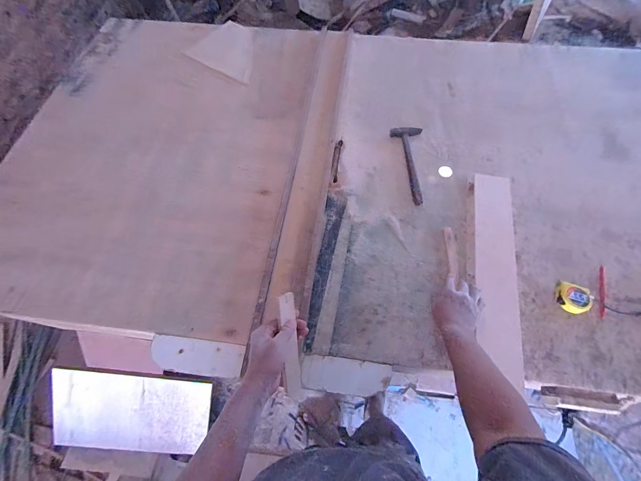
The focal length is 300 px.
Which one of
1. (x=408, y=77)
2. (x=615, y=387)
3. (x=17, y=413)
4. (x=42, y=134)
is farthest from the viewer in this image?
(x=17, y=413)

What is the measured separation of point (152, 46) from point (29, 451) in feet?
5.324

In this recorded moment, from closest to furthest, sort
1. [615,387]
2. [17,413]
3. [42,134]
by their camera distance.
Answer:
[615,387] < [42,134] < [17,413]

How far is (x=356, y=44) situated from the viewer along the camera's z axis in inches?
43.29

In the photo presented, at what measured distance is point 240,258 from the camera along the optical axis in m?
0.744

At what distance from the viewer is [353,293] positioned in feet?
2.373

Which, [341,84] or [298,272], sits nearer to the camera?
[298,272]

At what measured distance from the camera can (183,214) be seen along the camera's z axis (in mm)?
777

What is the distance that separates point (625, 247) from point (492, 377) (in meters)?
0.598

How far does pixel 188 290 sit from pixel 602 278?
1009 mm

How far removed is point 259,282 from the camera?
2.357 feet

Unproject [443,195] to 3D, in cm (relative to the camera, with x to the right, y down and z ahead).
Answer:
(34.4, -12.6, 83.6)

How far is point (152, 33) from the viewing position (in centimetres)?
117.2

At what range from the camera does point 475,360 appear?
1.675ft

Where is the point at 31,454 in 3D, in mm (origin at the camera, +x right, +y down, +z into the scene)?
(-1122, 830, 1162)

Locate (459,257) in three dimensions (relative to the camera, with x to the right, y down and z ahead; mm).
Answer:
(352, 42, 757)

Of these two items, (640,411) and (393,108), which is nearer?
(393,108)

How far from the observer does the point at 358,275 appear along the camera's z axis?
742 millimetres

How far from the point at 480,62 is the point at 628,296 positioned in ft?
2.752

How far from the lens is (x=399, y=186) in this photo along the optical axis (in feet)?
2.789

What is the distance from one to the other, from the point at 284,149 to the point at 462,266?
588 mm

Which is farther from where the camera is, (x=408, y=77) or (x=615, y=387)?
(x=408, y=77)

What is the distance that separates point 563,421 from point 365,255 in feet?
1.920
